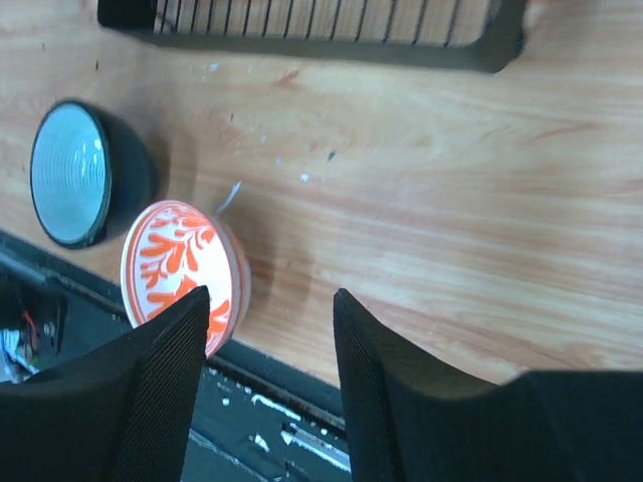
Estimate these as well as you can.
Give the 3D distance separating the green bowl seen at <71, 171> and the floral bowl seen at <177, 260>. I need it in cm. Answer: about 13.8 cm
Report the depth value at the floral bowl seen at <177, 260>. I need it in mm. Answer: about 340 mm
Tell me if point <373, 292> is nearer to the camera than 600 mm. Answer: yes
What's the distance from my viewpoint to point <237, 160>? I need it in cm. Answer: about 33.3 cm
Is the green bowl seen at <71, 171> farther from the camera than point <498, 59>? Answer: yes
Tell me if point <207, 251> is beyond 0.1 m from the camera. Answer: yes
